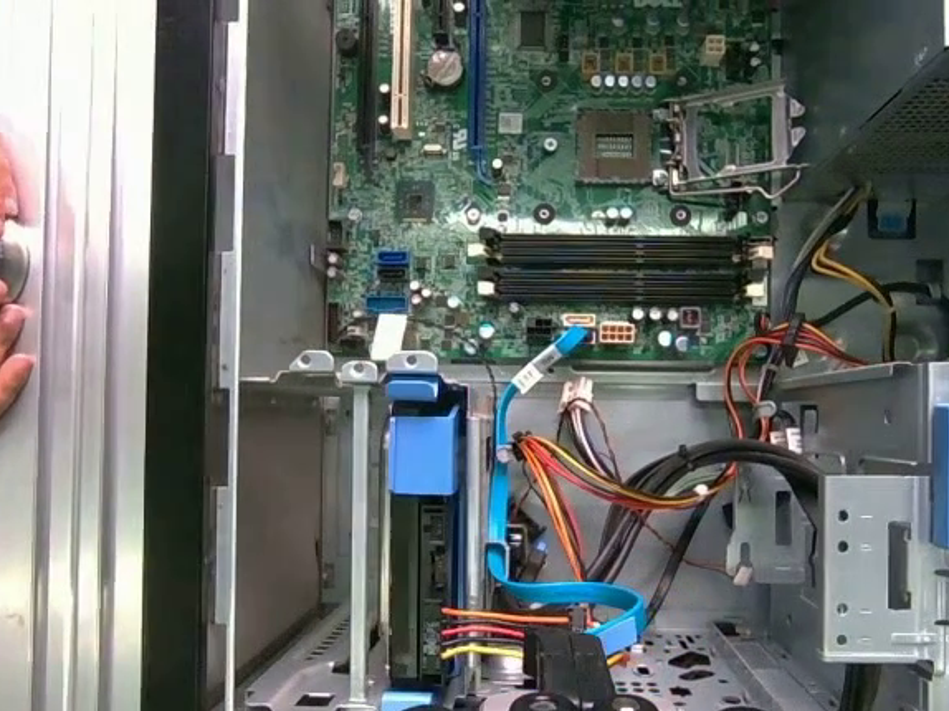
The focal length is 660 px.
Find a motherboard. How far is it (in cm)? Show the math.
Location: (554, 164)
Edge pixels: (331, 182), (792, 182)
Apparent span = 792 - 331 = 461 px
Actual span ≈ 24.8 cm
Distance from the camera = focal length × actual span / apparent span = 660 × 24.8 / 461 = 35.5 cm
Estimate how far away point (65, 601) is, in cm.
38.3
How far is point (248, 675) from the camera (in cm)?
24.8
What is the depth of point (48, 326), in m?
0.39
